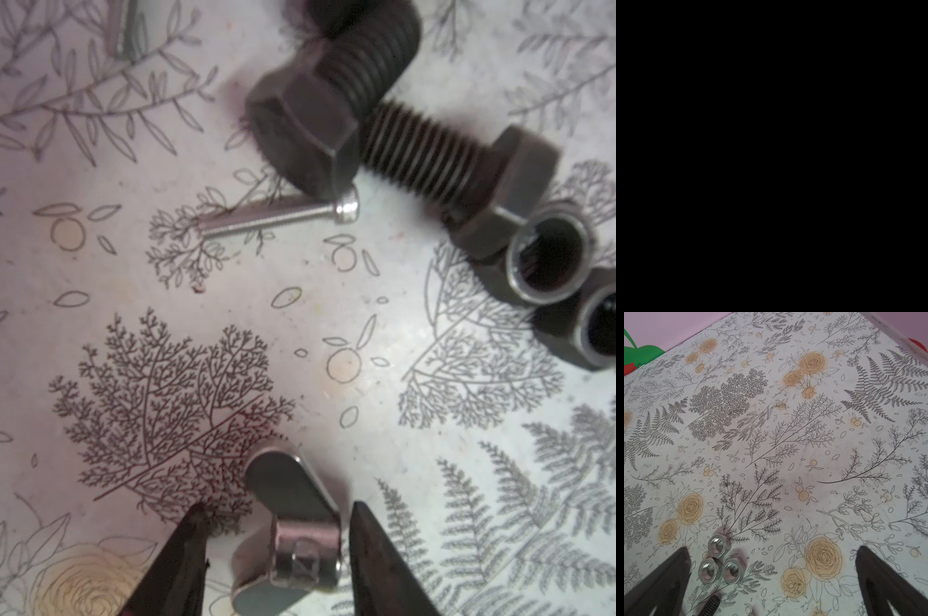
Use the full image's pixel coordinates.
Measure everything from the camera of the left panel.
(1) Find the depth of the dull grey wing nut located at (298,543). Answer in inches. Don't use digits.
Solution: Three inches.
(2) tool tip to the thin silver screw located at (282,216), in tool frame
Answer in inches. Don't use digits.
Solution: Left zero inches, up three inches, forward one inch.
